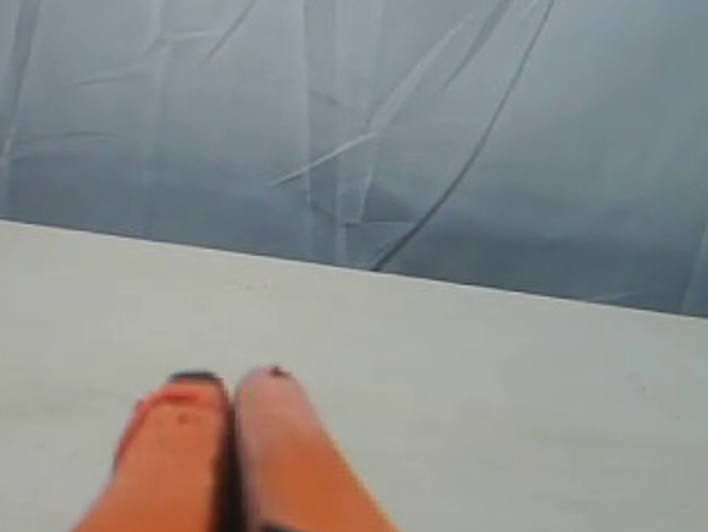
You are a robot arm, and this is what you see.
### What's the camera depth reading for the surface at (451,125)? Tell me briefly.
Maybe 0.788 m.

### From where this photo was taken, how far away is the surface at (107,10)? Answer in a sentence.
The depth is 0.723 m.

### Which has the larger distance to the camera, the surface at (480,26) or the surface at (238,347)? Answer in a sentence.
It would be the surface at (480,26).

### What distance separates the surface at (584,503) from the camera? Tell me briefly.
Roughly 0.545 m from the viewpoint.

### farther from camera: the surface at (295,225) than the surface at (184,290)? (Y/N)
Y

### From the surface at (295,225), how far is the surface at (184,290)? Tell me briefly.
About 0.181 m, straight-line.

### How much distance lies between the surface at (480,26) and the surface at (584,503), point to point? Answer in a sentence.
That's roughly 0.342 m.

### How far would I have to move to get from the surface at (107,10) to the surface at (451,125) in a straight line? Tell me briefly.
Best guess: 0.252 m.

